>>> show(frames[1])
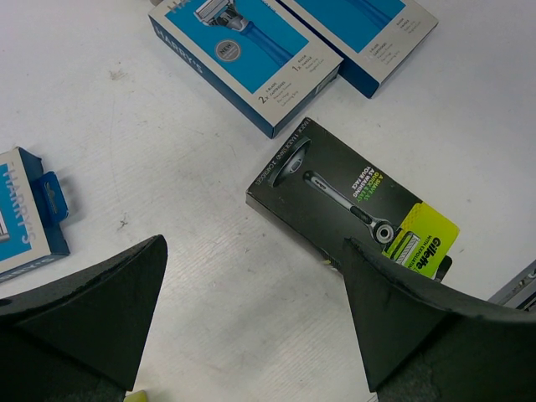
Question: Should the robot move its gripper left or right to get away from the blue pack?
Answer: Right

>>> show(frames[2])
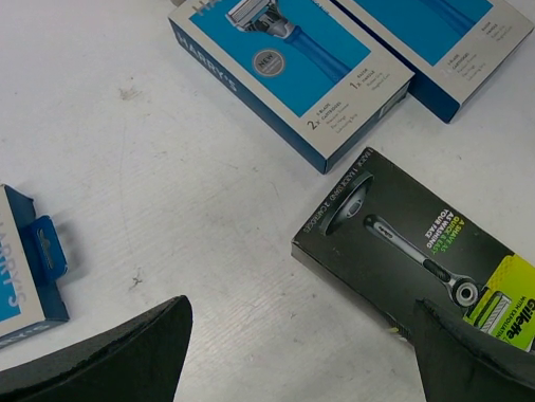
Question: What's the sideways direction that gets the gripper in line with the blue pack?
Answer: Left

